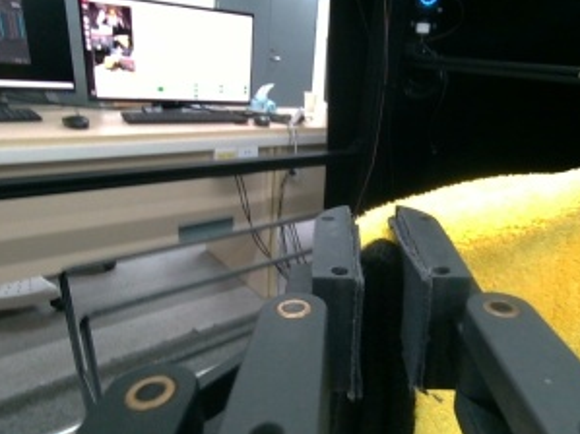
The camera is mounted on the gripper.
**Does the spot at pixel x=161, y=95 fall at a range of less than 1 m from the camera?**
No

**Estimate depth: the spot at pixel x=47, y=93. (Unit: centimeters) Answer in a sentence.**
The spot at pixel x=47, y=93 sits 162.6 cm from the camera.

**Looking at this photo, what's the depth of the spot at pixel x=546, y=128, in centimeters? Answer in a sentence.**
The spot at pixel x=546, y=128 has a depth from the camera of 109.9 cm.

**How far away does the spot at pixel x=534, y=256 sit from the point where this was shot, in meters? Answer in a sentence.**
The range from the camera to the spot at pixel x=534, y=256 is 0.155 m.

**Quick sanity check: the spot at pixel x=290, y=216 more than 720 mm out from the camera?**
Yes

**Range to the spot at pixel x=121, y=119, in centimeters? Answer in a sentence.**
In camera coordinates, the spot at pixel x=121, y=119 has a depth of 153.6 cm.

